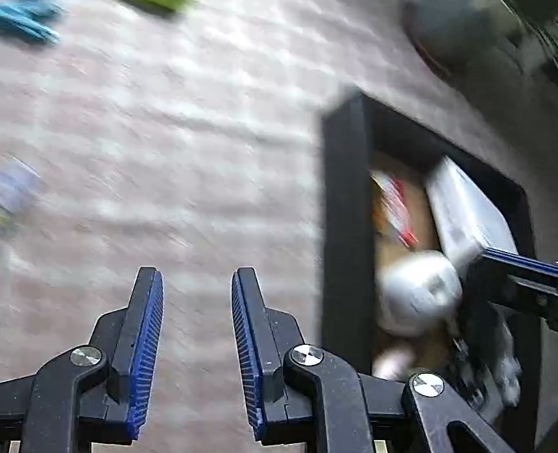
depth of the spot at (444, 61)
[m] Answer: About 0.473 meters
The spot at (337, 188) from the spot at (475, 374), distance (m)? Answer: About 0.238 meters
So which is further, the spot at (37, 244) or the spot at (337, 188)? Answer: The spot at (337, 188)
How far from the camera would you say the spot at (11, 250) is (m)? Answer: About 0.180 meters
